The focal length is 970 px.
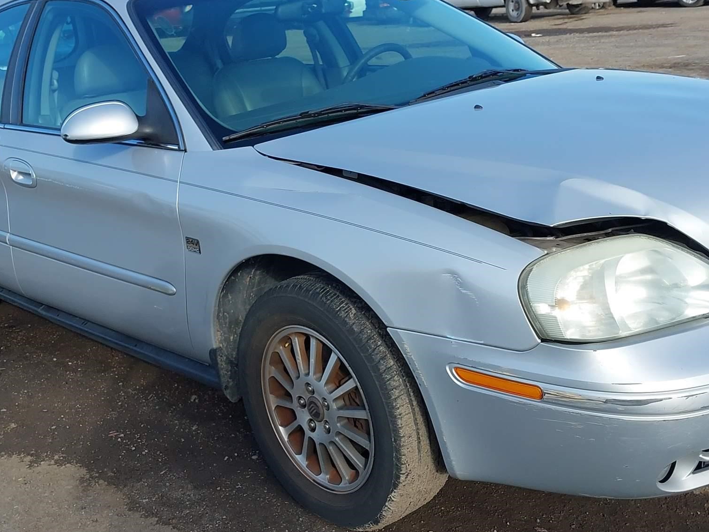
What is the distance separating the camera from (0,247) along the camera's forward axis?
166 inches

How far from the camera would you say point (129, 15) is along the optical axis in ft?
11.4

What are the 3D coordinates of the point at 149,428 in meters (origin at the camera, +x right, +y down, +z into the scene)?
(-0.80, 0.64, 3.83)

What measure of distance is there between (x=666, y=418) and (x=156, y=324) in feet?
6.22

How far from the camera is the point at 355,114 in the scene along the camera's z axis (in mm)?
3179

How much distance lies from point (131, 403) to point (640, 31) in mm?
14881

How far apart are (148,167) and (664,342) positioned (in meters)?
1.81

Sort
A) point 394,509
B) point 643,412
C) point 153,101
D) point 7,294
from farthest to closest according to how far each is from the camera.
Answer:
point 7,294 → point 153,101 → point 394,509 → point 643,412

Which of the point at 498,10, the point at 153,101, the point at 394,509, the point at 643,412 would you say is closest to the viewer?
the point at 643,412

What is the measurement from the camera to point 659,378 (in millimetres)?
2205

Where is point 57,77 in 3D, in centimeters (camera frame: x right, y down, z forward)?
(-117, -74, 382)

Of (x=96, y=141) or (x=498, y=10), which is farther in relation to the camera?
(x=498, y=10)

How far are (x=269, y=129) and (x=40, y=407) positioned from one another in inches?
71.1

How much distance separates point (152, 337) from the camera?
355cm

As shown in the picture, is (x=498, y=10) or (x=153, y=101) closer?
(x=153, y=101)

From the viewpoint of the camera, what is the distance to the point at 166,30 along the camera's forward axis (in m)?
3.45

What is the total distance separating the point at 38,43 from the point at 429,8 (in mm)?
1622

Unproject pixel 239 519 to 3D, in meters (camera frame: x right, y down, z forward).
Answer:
(-0.37, 0.81, 3.13)

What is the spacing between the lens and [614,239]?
2362mm

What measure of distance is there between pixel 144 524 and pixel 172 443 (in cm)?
55

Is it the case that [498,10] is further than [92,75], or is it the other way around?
[498,10]

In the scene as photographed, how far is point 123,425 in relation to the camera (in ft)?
12.7

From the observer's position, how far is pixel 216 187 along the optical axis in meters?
3.03
